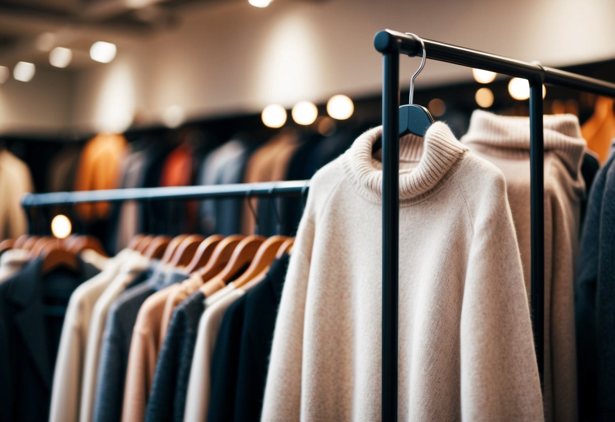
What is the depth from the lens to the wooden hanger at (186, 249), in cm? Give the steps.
Edge pixels: (195, 234), (176, 267)
Actual size parallel to the image plane ≈ 11.8 cm
Size in pixels = √((195 − 176)² + (267 − 234)²) = 38 px
Focal length ≈ 610 px
Distance from the camera = focal length × actual size / size in pixels = 610 × 11.8 / 38 = 189.4 cm
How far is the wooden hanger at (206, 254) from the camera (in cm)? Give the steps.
Edge pixels: (216, 234), (188, 274)
Actual size parallel to the image plane ≈ 14.2 cm
Size in pixels = √((216 − 188)² + (274 − 234)²) = 49 px
Distance from the camera = focal length × actual size / size in pixels = 610 × 14.2 / 49 = 176.8 cm
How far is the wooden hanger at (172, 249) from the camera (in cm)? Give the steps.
Edge pixels: (183, 234), (162, 264)
Actual size parallel to the image plane ≈ 11.9 cm
Size in pixels = √((183 − 162)² + (264 − 234)²) = 37 px
Distance from the camera = focal length × actual size / size in pixels = 610 × 11.9 / 37 = 196.2 cm
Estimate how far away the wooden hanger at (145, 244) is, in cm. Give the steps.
Edge pixels: (152, 235), (140, 253)
Actual size parallel to the image plane ≈ 7.9 cm
Size in pixels = √((152 − 140)² + (253 − 235)²) = 22 px
Distance from the camera = focal length × actual size / size in pixels = 610 × 7.9 / 22 = 219.0 cm
